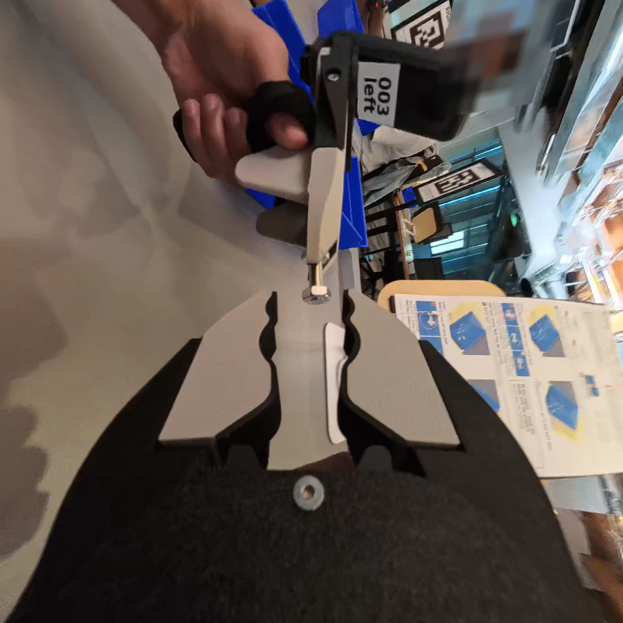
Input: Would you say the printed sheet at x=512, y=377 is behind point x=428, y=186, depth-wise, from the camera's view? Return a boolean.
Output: False
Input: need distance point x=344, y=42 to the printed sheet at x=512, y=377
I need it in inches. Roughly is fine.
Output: 19
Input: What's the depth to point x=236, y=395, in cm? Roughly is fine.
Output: 7
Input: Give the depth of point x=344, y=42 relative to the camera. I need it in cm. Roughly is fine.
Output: 14
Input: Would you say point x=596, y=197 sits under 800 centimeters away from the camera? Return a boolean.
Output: True
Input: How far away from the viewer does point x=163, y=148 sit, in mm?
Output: 253
